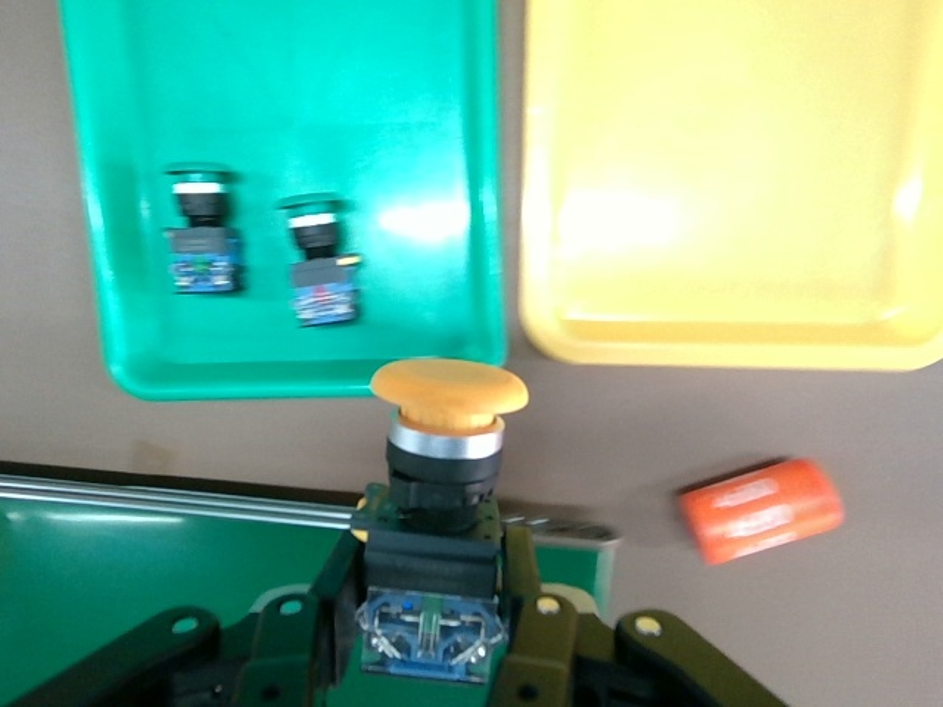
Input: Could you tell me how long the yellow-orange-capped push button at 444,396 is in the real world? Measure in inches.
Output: 1.4 in
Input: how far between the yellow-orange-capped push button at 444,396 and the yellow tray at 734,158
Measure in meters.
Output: 0.301 m
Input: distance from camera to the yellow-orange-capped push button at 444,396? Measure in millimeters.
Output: 135 mm
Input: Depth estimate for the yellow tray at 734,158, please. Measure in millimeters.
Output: 348 mm
